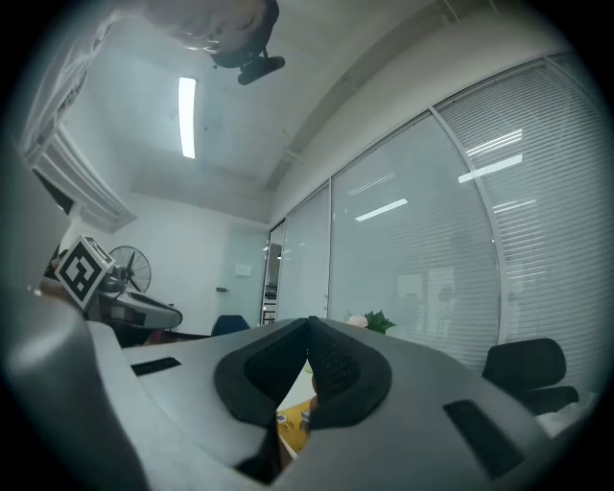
Between the spot at (257, 142) and the spot at (349, 270), the nearer to the camera turns out to be the spot at (349, 270).
The camera is separated from the spot at (182, 272) by 2.13 meters.
Straight-line distance, the spot at (257, 142) to the spot at (349, 270): 2.46 meters.
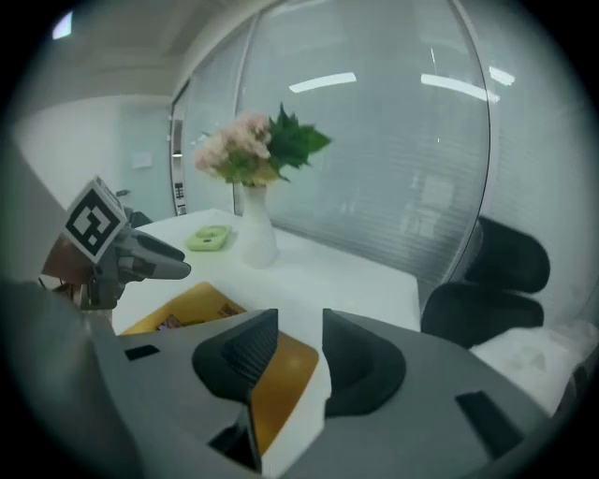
Between the spot at (367, 164) and the spot at (262, 298), the nearer to the camera turns out to be the spot at (262, 298).
The camera is separated from the spot at (197, 252) by 0.39 meters.
Straight-line distance, the spot at (403, 237) to the spot at (258, 278): 0.45 meters.
